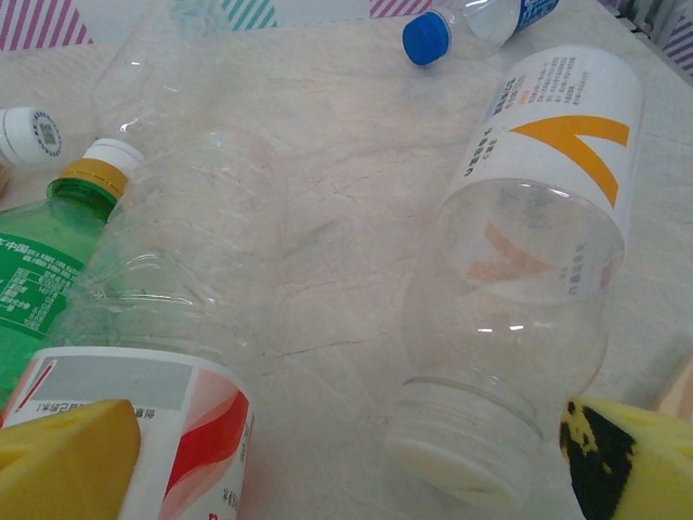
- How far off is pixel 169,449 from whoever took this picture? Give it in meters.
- Roughly 0.100m.
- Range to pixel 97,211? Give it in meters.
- Its depth is about 0.186m.
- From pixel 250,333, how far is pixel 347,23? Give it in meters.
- roughly 0.312m
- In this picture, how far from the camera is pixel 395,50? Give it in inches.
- It's about 13.2in away.
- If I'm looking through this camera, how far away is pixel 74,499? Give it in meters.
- Roughly 0.073m.
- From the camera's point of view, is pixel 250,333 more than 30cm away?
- No
